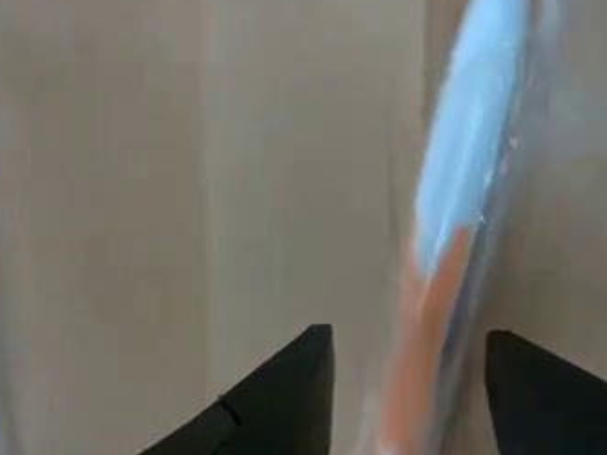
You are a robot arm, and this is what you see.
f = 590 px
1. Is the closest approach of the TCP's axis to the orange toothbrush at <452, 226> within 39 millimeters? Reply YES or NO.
YES
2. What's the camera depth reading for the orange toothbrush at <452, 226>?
118 millimeters
